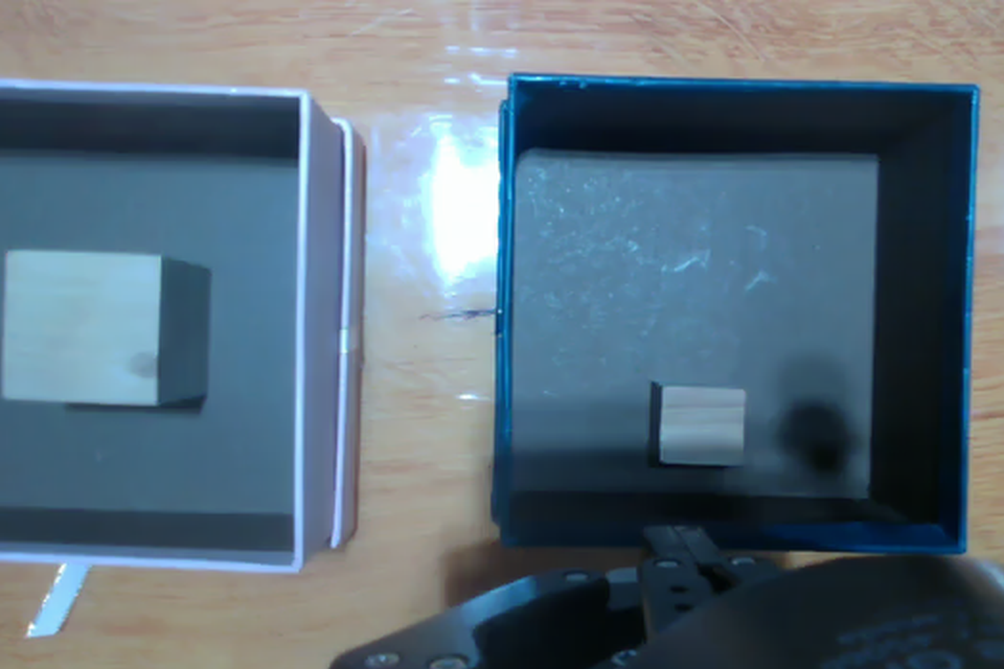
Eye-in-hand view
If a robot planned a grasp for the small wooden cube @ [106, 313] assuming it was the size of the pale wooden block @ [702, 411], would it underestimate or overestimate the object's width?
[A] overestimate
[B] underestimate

[B]

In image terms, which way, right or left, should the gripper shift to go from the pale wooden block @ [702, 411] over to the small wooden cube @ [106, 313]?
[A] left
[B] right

[A]

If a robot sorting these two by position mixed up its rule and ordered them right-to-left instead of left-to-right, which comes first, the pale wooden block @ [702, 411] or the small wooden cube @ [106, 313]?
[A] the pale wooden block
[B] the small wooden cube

[A]

